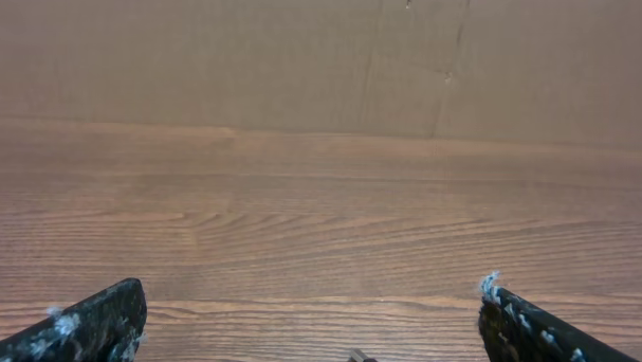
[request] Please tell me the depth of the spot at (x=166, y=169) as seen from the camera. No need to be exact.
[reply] 46cm
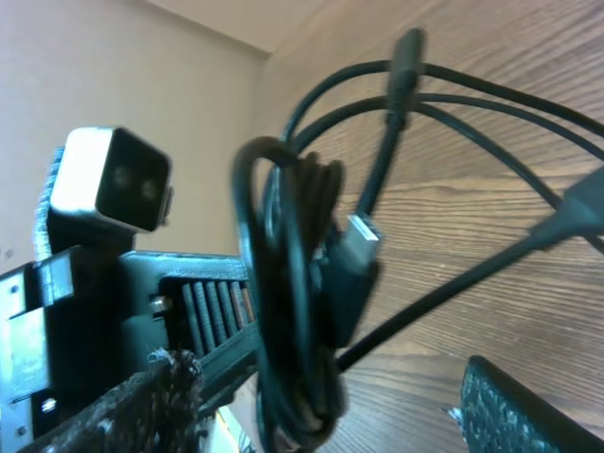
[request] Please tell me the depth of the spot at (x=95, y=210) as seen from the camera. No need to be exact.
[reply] 17cm
